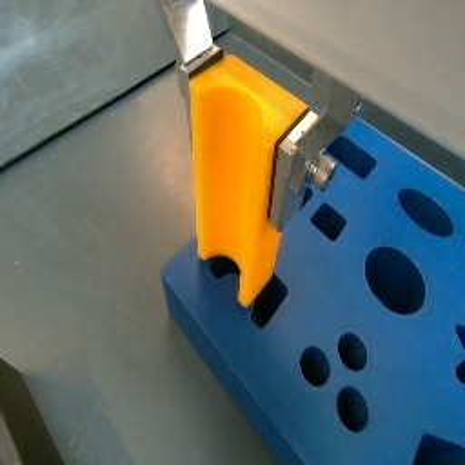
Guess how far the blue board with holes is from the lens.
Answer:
The camera is 18.7 cm from the blue board with holes.
